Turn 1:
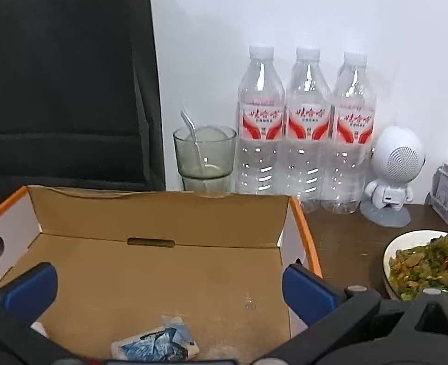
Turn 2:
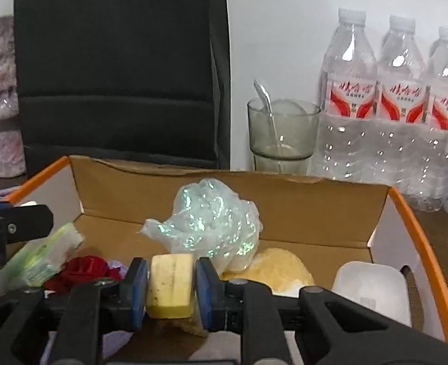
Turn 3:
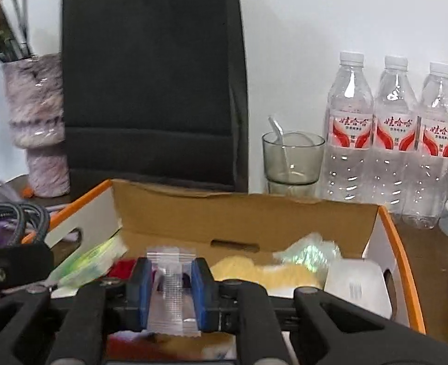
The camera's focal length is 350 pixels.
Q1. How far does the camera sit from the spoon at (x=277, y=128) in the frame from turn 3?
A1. 50.3 cm

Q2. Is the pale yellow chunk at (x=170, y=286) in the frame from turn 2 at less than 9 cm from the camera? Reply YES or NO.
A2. NO

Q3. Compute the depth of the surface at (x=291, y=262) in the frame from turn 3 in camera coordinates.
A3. 27.7 cm

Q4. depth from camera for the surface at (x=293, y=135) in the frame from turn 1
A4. 44.8 cm

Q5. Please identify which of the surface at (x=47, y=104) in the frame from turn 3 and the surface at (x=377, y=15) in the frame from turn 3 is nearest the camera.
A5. the surface at (x=377, y=15) in the frame from turn 3

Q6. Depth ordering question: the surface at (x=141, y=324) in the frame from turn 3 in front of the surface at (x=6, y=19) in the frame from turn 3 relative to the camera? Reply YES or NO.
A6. YES

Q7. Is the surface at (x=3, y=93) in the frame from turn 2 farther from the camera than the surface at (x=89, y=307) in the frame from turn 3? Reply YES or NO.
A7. YES

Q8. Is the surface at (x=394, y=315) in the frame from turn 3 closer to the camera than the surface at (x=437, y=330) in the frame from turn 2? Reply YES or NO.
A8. NO

